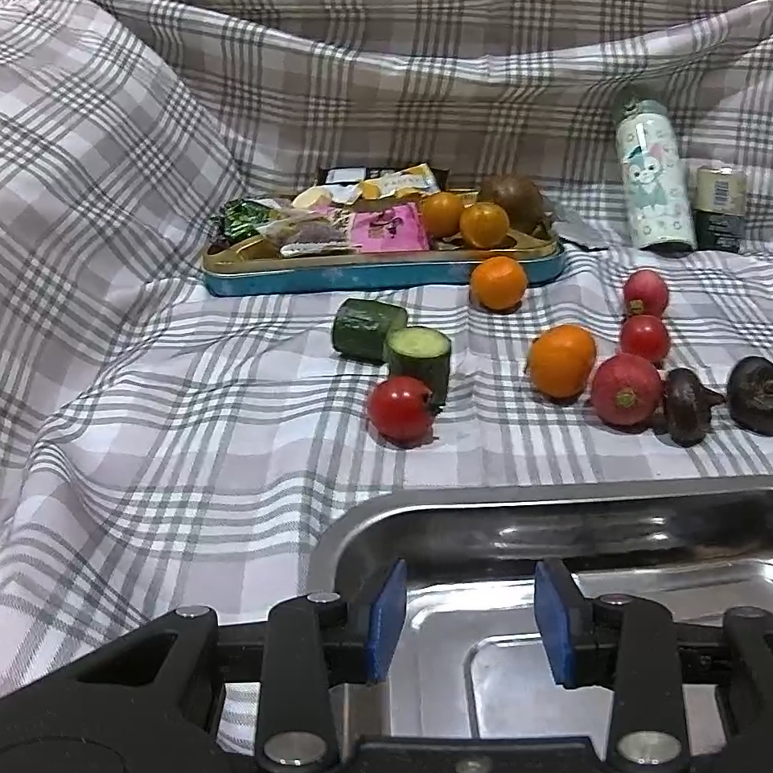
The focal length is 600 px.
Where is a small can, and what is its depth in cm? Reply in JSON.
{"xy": [721, 209], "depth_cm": 55.5}
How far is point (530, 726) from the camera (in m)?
0.20
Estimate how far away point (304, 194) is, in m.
0.53
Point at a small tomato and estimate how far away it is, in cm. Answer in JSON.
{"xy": [644, 338], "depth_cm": 36.9}
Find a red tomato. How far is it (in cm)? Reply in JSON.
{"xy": [399, 410], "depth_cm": 29.5}
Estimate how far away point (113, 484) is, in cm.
26.7
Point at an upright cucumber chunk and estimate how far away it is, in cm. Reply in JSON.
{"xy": [421, 355], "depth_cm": 31.4}
